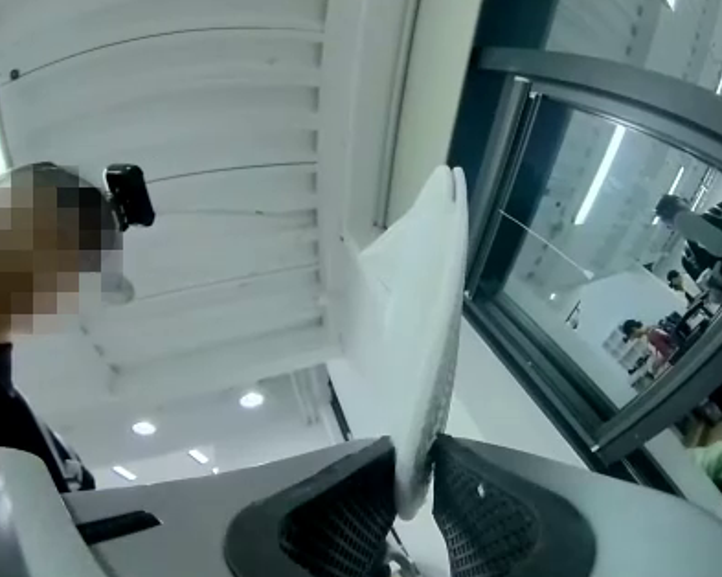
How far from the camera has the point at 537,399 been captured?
2.471 feet

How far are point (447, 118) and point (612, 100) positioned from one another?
59.7 centimetres

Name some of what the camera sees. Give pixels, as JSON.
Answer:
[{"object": "slipper", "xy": [423, 324]}]

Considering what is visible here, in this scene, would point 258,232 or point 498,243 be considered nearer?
point 498,243

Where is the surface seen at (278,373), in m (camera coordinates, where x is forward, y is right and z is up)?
(2.248, -0.700, -0.699)

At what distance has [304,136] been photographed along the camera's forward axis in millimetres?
1514

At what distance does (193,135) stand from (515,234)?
1636mm

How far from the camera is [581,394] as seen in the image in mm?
705

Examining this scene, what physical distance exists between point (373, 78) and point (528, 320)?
4.176 ft

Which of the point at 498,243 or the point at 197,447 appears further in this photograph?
the point at 197,447

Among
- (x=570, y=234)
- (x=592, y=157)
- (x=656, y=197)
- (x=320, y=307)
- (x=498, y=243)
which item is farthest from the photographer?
(x=320, y=307)

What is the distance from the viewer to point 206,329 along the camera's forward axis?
210.8 cm

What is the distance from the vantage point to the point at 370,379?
5.611 feet

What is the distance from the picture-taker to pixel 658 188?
43.6 cm

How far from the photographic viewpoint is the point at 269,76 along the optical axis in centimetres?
123.6

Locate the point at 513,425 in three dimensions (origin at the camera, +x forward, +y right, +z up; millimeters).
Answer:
(702, 453, -420)

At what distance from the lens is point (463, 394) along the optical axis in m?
0.799

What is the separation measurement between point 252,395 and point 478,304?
5707mm
